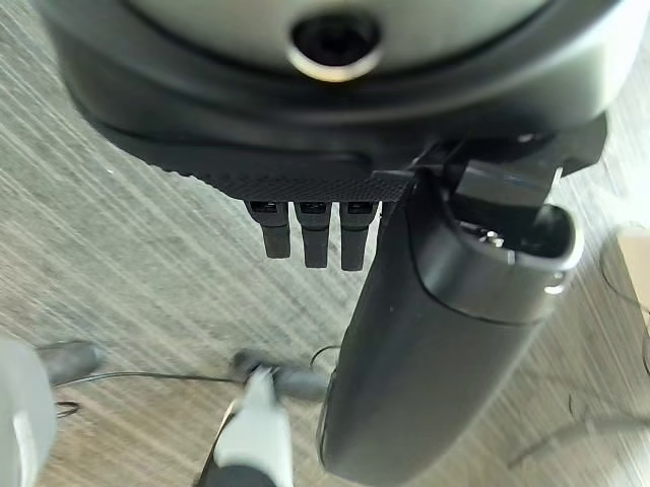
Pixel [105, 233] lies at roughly 23 inches from the camera.
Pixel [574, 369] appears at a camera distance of 42 inches.
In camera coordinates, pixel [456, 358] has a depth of 3 inches.
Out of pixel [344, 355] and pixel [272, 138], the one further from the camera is pixel [344, 355].
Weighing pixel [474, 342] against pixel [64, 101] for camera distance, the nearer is pixel [474, 342].
